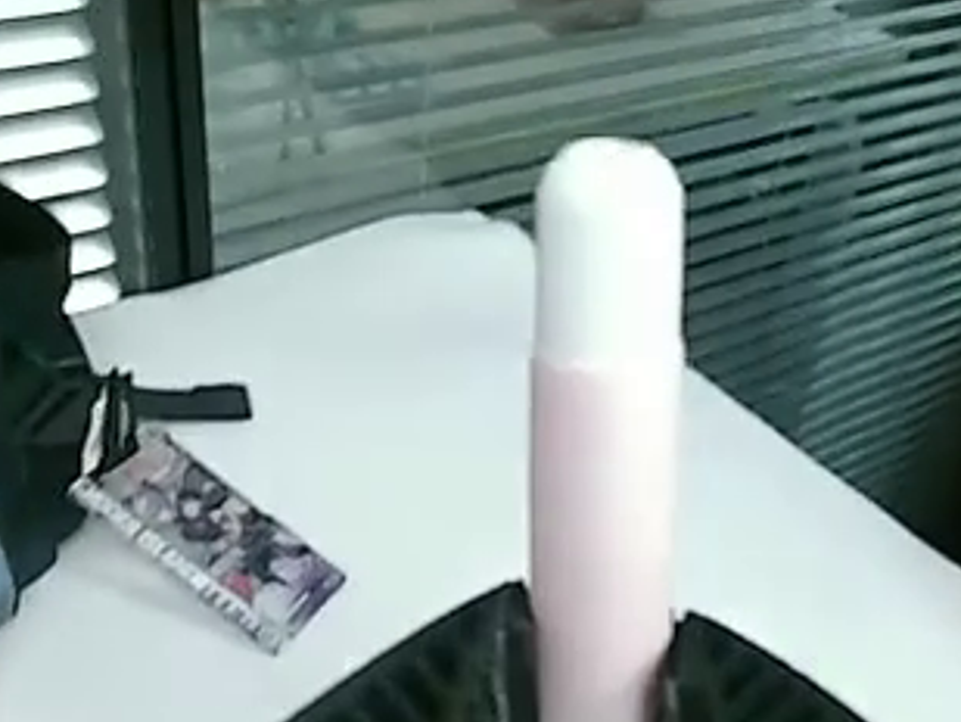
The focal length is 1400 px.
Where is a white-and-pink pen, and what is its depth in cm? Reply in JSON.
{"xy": [608, 362], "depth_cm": 12.2}
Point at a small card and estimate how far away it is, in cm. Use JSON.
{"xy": [166, 499], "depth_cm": 53.0}
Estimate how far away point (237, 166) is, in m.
0.704
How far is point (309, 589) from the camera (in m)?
0.531
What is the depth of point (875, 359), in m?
1.118
